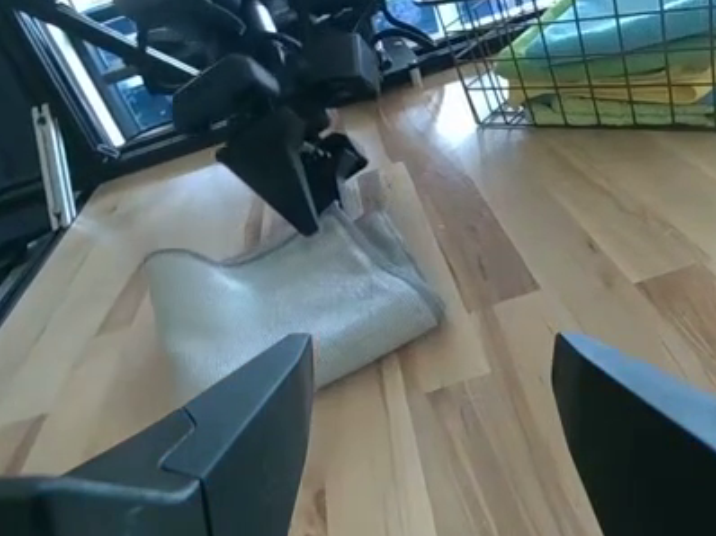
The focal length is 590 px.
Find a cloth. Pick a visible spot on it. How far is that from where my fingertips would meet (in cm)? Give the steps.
Where the fingertips would meet: pixel (443, 359), depth ≈ 10.9 cm
Cloth: pixel (331, 285), depth ≈ 37.1 cm
Forward = object depth − fingertip depth = 37.1 − 10.9 = 26.2 cm
Right of the fingertips ≈ -4.5 cm
Down from the fingertips ≈ -0.3 cm
Straight-line distance = √(forward² + right² + down²) = √(26.2² + (-4.5)² + (-0.3)²) = 26.6 cm
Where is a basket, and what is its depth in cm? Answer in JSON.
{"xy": [668, 45], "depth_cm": 41.2}
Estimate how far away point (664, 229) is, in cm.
34.4
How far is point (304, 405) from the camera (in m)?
0.096
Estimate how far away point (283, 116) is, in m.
0.356
